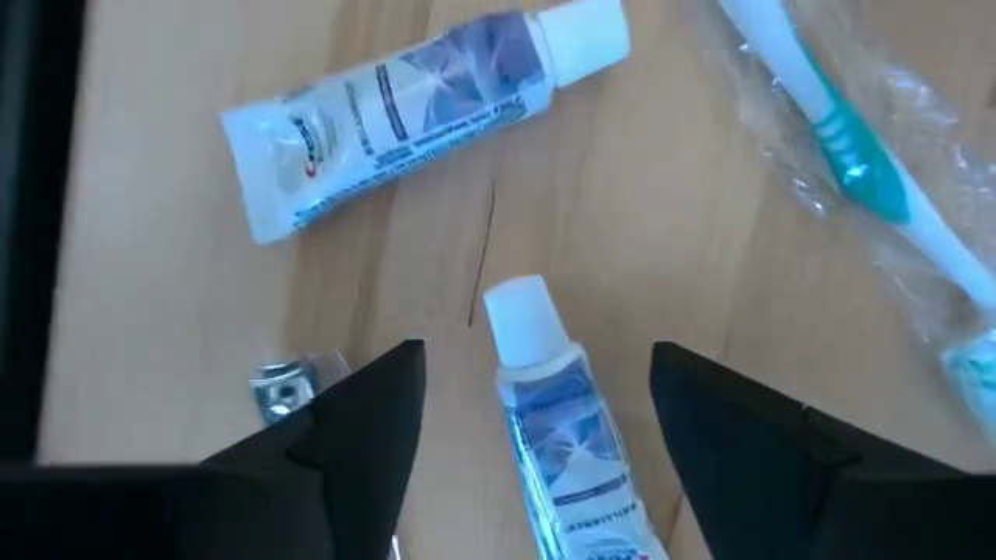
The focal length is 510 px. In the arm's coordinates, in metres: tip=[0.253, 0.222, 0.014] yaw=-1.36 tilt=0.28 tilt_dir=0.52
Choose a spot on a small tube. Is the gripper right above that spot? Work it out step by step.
Small tube: pixel (554, 413)
Spot straight below the gripper: (544, 354)
Gap right in the picture ≈ 0.002 m
Gap up in the picture ≈ -0.014 m
Picture right, in the arm's axes = (cos(yaw), sin(yaw)) = (cos(-1.36), sin(-1.36)) = (0.209, -0.978)
Picture up, in the arm's axes = (-sin(yaw), cos(yaw)) = (0.978, 0.209)
Move = gap right · picture right + gap up · picture up = 0.002 · (0.209, -0.978) + (-0.014) · (0.978, 0.209) = (-0.013, -0.005) m
Target = tip + move = (0.253, 0.222) + (-0.013, -0.005) = (0.240, 0.217) m
Length of the move = √((-0.013)² + (-0.005)²) = 0.014 m
Lined up (within 0.02 m)? 0.014 < 0.02, so yes
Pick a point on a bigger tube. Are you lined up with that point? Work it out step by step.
Bigger tube: pixel (420, 101)
Spot straight below the gripper: (544, 354)
Gap right in the picture ≈ -0.029 m
Gap up in the picture ≈ 0.057 m
Picture right, in the arm's axes = (cos(yaw), sin(yaw)) = (cos(-1.36), sin(-1.36)) = (0.209, -0.978)
Picture up, in the arm's axes = (-sin(yaw), cos(yaw)) = (0.978, 0.209)
Move = gap right · picture right + gap up · picture up = -0.029 · (0.209, -0.978) + 0.057 · (0.978, 0.209) = (0.050, 0.040) m
Target = tip + move = (0.253, 0.222) + (0.050, 0.040) = (0.303, 0.262) m
Length of the move = √(0.050² + 0.040²) = 0.064 m
Lined up (within 0.02 m)? 0.064 ≥ 0.02, so no
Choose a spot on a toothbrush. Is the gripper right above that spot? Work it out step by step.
Toothbrush: pixel (848, 156)
Spot straight below the gripper: (544, 354)
Gap right in the picture ≈ 0.069 m
Gap up in the picture ≈ 0.047 m
Picture right, in the arm's axes = (cos(yaw), sin(yaw)) = (cos(-1.36), sin(-1.36)) = (0.209, -0.978)
Picture up, in the arm's axes = (-sin(yaw), cos(yaw)) = (0.978, 0.209)
Move = gap right · picture right + gap up · picture up = 0.069 · (0.209, -0.978) + 0.047 · (0.978, 0.209) = (0.060, -0.058) m
Target = tip + move = (0.253, 0.222) + (0.060, -0.058) = (0.313, 0.164) m
Length of the move = √(0.060² + (-0.058)²) = 0.083 m
Lined up (within 0.02 m)? 0.083 ≥ 0.02, so no
